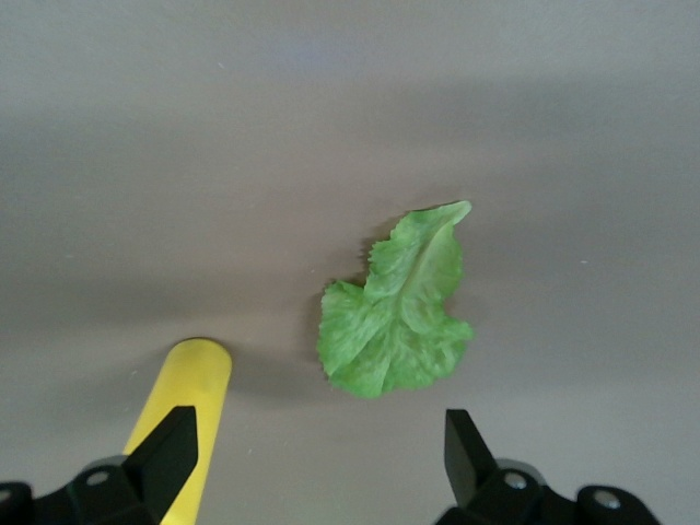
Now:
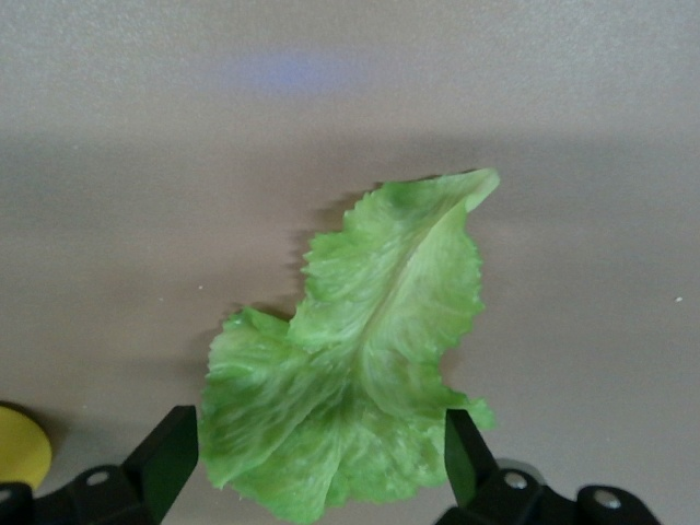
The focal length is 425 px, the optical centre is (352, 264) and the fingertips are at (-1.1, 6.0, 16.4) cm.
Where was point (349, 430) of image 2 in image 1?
[394, 344]
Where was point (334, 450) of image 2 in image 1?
[386, 356]
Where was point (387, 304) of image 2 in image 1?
[413, 275]
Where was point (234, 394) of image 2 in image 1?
[336, 326]
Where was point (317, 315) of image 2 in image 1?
[377, 282]
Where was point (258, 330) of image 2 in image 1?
[347, 292]
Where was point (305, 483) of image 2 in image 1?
[372, 374]
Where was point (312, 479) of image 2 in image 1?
[375, 372]
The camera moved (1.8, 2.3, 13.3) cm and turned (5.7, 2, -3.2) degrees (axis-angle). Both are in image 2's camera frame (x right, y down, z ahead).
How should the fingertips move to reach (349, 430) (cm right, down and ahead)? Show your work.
In image 1: (394, 344)
Lens distortion: small
Corrected for the turn = (394, 344) rotated by (-5.7, -2, 3.2) degrees = (374, 390)
Disparity in y = 390 − 430 = -40 px
Pixels from centre = 390 − 264 = 126 px
Depth = (focal length × move down − pixels from centre × move ahead) / disparity = (425 × 2.3 − 126 × 13.3) / (-40) = (977.5 − 1675.8) / (-40) = -698.3 / (-40) = 17.5 cm
Right of the camera = (x − centre x) × depth / focal length = (349 − 352) × 17.5 / 425 = -0.1 cm
Down from the camera = (y − centre y) × depth / focal length = (430 − 264) × 17.5 / 425 = 6.8 cm
From the fingertips = (right, down, depth) − fingertips = (-0.1, 6.8, 17.5) − (-1.1, 6.0, 16.4) = (1.0, 0.8, 1.1) cm
If I closed now, would that point be between the fingertips? maybe
